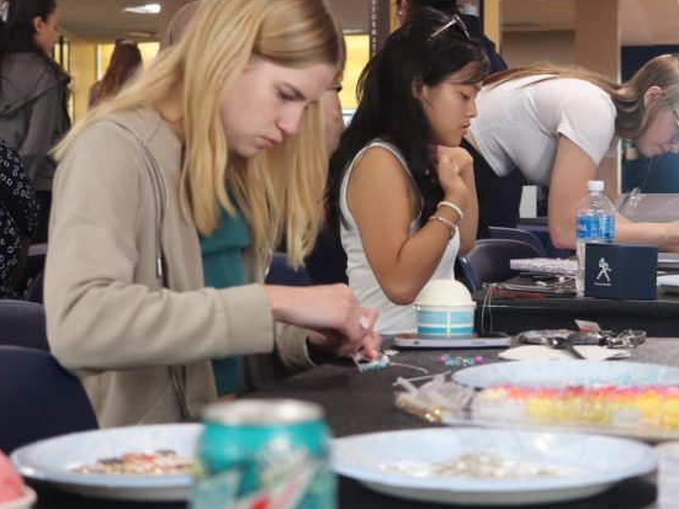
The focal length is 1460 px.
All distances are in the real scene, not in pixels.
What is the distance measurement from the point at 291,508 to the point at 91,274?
4.18 feet

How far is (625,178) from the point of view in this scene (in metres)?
18.8

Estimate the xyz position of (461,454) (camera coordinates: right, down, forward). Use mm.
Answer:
(111, 182, 1332)

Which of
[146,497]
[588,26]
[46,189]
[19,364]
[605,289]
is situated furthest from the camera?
[588,26]

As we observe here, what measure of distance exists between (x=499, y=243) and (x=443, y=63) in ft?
3.50

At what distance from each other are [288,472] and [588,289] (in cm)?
242

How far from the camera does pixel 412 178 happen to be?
325cm

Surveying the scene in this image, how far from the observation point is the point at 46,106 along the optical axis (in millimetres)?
5573

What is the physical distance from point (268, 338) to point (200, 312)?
97 mm

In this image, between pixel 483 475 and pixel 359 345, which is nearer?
pixel 483 475

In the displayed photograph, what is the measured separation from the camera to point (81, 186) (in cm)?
203

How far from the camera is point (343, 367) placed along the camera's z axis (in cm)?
208

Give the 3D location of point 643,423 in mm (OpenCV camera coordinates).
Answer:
(299, 166, 1429)

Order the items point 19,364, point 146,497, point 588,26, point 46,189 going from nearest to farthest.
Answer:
1. point 146,497
2. point 19,364
3. point 46,189
4. point 588,26

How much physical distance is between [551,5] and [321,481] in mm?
14978

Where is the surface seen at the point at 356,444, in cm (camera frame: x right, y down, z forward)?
(2, 17, 134)

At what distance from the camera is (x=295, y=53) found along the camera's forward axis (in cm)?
221

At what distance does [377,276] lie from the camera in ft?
10.4

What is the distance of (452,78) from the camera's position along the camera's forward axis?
3.35m

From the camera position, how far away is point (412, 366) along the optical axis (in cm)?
206

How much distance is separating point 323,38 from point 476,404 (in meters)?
0.89

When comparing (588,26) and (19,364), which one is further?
(588,26)

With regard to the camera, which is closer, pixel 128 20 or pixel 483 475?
pixel 483 475
